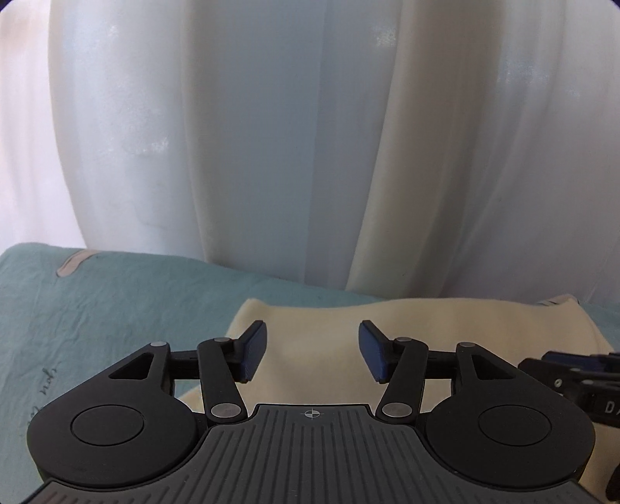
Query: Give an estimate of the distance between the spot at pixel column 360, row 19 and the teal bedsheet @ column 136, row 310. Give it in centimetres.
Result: 32.8
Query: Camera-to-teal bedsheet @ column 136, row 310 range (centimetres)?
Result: 22.7
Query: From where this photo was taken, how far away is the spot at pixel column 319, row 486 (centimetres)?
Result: 3.9
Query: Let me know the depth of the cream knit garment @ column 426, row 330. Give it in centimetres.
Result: 21.1
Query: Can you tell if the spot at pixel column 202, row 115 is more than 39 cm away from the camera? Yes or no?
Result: no
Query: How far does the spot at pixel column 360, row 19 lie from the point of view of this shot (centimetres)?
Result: 18.4
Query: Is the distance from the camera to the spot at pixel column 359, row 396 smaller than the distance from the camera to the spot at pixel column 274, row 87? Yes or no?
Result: yes
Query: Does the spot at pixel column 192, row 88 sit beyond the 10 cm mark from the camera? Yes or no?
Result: yes
